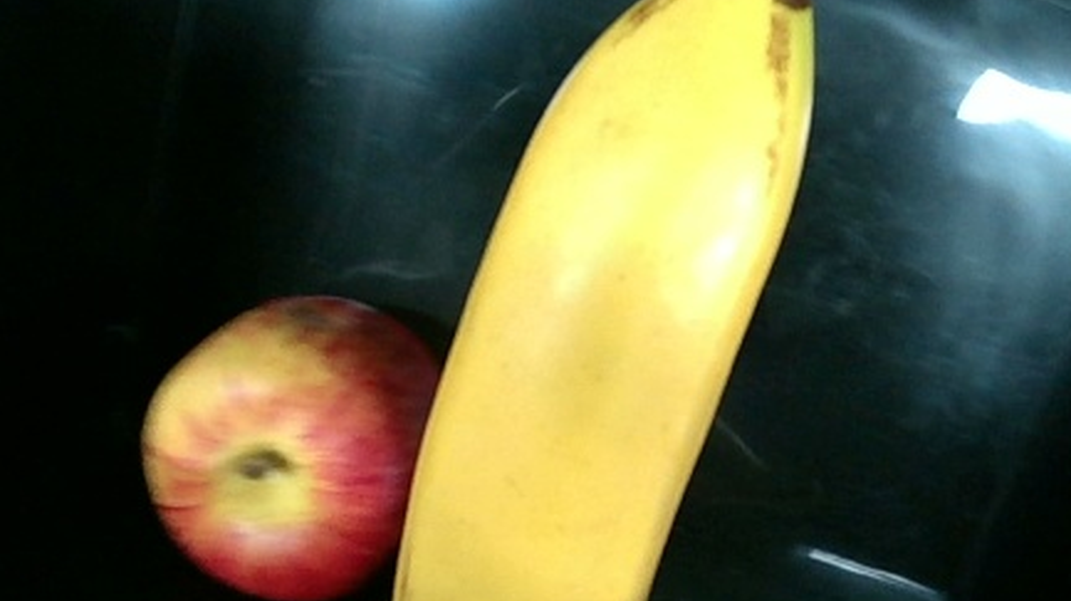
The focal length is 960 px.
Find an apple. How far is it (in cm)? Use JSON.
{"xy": [288, 448], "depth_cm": 21.8}
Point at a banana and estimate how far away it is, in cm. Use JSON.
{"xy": [599, 463], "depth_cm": 11.6}
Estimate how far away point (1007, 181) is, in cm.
24.6
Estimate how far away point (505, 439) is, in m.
0.12
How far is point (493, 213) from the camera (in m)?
0.27
